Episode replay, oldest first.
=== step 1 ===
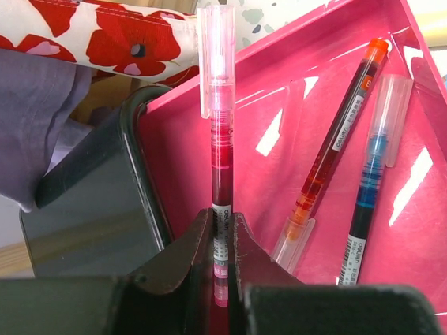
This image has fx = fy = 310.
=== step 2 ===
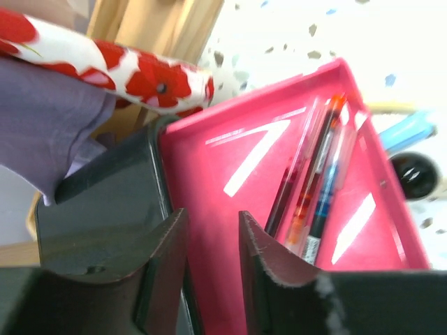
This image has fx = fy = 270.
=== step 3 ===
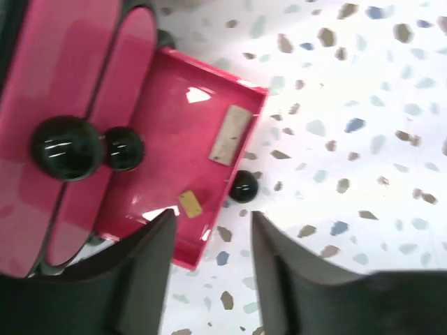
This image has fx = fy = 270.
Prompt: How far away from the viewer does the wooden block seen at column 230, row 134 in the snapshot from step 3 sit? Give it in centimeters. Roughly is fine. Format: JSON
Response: {"answer_cm": 26}

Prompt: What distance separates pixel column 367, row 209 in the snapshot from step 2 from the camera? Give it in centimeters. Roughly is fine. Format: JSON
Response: {"answer_cm": 18}

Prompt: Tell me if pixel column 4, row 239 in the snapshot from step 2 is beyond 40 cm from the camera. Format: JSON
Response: {"answer": true}

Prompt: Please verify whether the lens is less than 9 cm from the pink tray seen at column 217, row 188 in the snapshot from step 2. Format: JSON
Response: {"answer": false}

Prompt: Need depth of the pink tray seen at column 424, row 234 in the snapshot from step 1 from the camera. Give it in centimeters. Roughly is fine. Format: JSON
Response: {"answer_cm": 14}

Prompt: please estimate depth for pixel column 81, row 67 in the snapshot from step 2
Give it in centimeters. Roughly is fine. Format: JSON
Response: {"answer_cm": 19}

